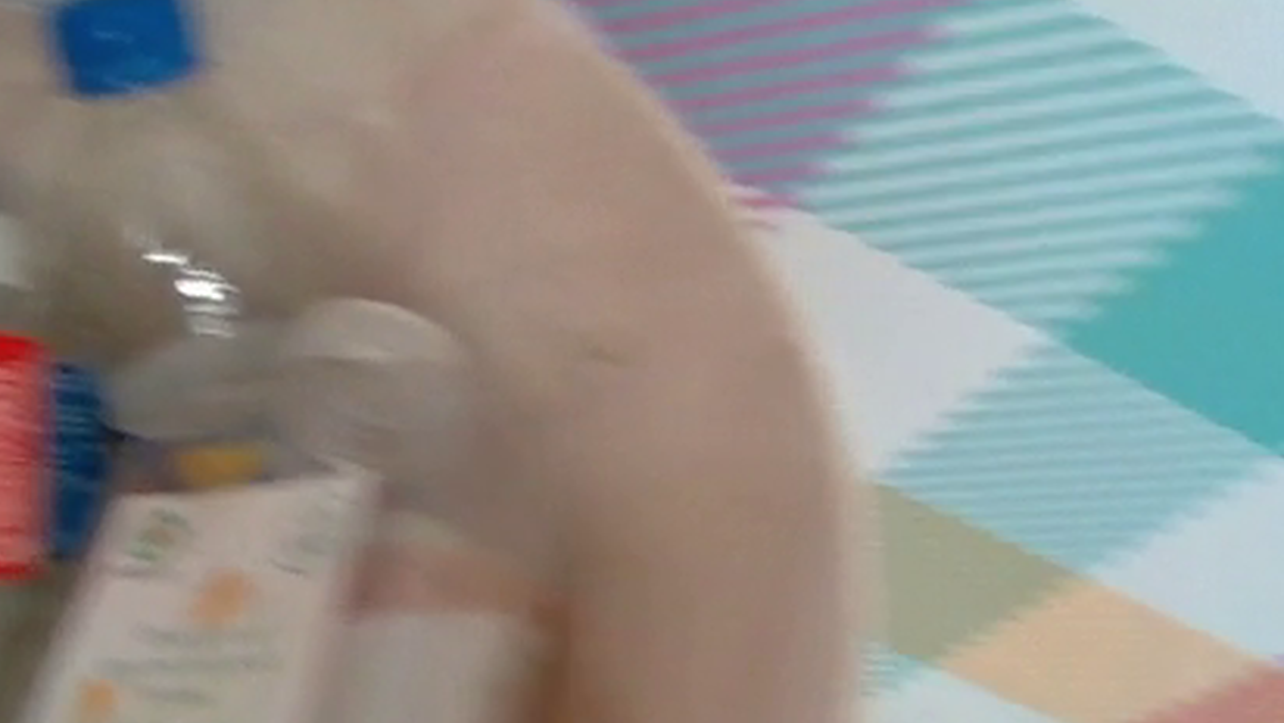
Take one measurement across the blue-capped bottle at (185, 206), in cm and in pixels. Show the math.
True size ≈ 4.7 cm
Opposite edges: (67, 213), (260, 203)
Size in the image = sqrt((260 - 67)^2 + (213 - 203)^2) = 193 px
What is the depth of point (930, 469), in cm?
40.5
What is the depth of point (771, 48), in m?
0.300
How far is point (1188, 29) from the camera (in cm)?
27.4
